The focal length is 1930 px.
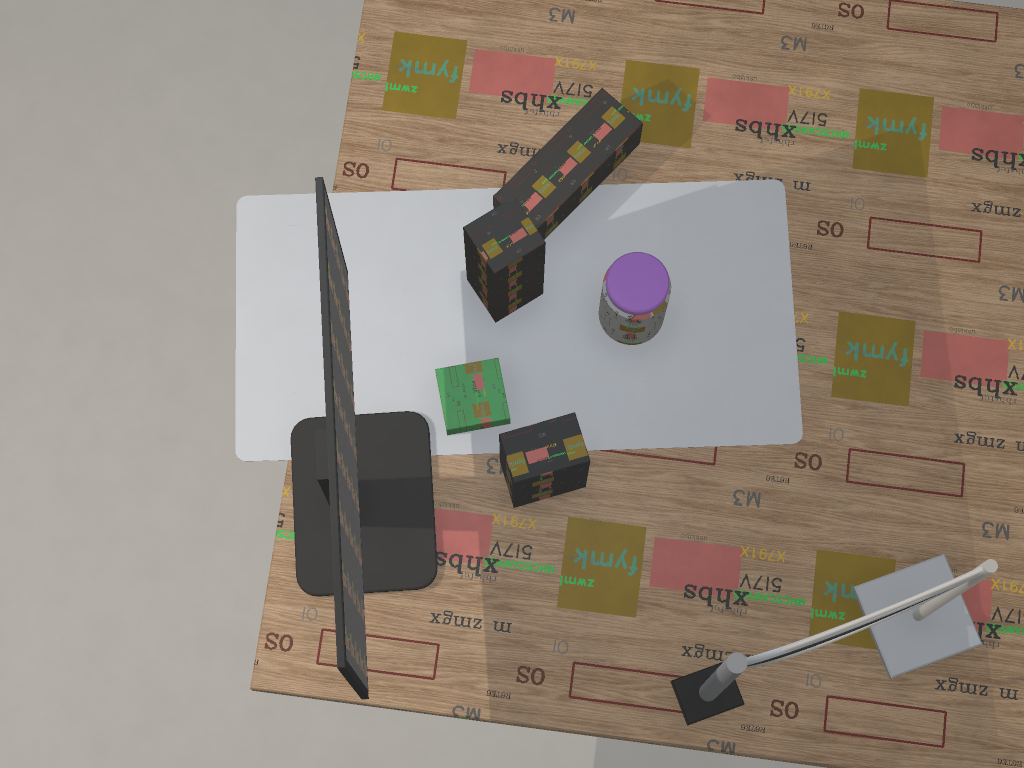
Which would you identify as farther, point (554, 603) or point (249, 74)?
point (249, 74)

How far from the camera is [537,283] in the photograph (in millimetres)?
2350

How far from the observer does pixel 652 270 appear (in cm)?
227.4

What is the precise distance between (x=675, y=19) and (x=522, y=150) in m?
0.27

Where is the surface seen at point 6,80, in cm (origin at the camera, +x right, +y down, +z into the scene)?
(-83.9, -50.4, 319.6)

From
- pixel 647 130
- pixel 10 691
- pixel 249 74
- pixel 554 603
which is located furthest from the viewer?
pixel 249 74

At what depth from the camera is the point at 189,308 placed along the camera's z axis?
3.10 meters

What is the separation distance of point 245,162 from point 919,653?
1443 millimetres

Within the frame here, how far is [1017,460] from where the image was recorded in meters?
2.35

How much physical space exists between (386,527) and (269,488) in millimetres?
734

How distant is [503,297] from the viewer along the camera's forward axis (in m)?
2.32

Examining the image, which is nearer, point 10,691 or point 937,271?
point 937,271

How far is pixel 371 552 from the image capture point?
2.31 meters

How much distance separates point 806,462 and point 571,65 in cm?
59.6

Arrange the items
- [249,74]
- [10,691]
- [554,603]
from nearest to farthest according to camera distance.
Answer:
[554,603], [10,691], [249,74]

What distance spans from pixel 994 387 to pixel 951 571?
24.2 centimetres

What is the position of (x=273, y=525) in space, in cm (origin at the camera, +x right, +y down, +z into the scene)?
(-37.2, 22.1, 300.5)

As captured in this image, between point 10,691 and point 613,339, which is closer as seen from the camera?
point 613,339

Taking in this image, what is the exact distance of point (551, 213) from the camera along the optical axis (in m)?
2.36

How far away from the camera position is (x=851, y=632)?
2.15 meters

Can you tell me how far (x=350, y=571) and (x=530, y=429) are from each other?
32.8 cm

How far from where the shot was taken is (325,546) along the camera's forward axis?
2.32m

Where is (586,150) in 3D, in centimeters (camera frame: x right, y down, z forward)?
(9.2, -28.9, 238.1)
